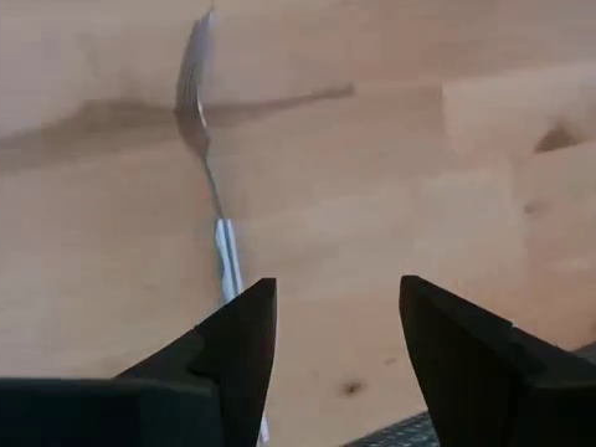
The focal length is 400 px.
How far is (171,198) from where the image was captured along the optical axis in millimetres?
163

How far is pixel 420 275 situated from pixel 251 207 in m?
0.091

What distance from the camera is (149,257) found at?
0.162 meters

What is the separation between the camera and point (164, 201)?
163 millimetres

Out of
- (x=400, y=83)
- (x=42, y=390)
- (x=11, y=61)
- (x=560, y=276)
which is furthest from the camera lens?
(x=560, y=276)

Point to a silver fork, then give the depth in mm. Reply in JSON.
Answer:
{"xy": [206, 148], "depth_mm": 166}

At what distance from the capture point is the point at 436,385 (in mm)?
81

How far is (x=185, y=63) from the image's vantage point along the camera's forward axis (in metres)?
0.161

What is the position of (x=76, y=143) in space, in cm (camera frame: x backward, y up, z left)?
(-15.2, 3.0, 8.4)

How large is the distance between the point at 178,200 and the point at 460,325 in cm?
12.3

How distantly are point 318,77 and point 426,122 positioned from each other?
0.191ft

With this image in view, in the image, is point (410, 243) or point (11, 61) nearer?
point (11, 61)

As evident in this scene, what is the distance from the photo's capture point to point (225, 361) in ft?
0.199

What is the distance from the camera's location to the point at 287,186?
0.177 m

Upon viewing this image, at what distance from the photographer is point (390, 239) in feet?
0.634

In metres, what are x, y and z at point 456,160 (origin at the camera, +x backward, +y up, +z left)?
(-0.201, 0.031, -0.080)

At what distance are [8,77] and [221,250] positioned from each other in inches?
3.91

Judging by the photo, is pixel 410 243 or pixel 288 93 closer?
pixel 288 93
